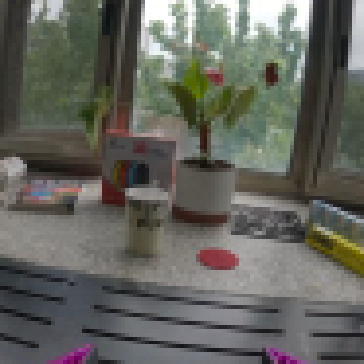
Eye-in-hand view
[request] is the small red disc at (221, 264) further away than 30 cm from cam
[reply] Yes
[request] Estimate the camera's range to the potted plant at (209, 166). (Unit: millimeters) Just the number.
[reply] 967
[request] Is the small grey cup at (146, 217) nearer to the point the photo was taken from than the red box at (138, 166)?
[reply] Yes
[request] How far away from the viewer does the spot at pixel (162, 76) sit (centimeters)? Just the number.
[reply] 123.4
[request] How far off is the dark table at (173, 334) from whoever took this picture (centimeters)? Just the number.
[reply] 48.3
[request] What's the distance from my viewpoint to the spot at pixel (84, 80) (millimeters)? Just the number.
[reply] 1239
